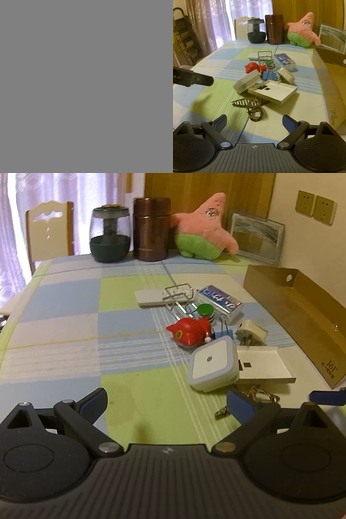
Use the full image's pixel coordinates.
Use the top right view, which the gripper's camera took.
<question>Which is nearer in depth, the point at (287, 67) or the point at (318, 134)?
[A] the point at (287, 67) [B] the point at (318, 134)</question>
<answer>[B]</answer>
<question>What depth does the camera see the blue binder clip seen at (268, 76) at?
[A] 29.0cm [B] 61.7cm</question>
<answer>[A]</answer>
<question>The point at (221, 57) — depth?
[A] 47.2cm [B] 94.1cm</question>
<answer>[A]</answer>
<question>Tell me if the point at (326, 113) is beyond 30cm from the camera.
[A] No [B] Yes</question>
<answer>[A]</answer>
